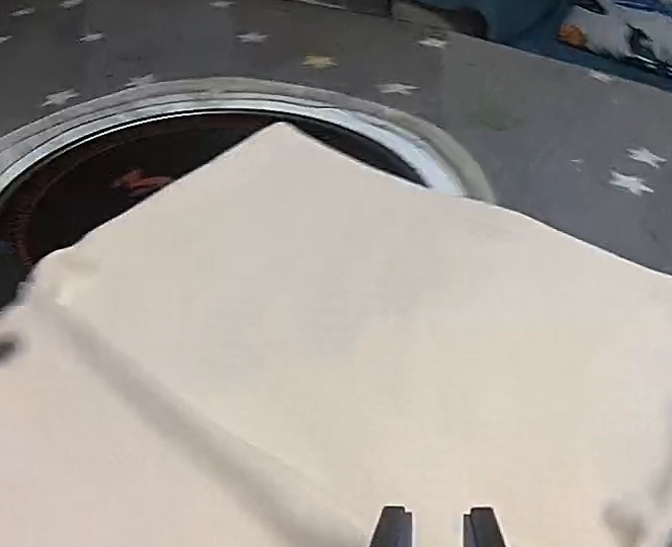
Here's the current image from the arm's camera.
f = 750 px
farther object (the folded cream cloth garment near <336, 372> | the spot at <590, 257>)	The spot at <590, 257>
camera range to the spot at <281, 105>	19.4 inches
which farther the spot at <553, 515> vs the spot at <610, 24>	The spot at <610, 24>
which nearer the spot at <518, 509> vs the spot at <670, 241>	The spot at <518, 509>
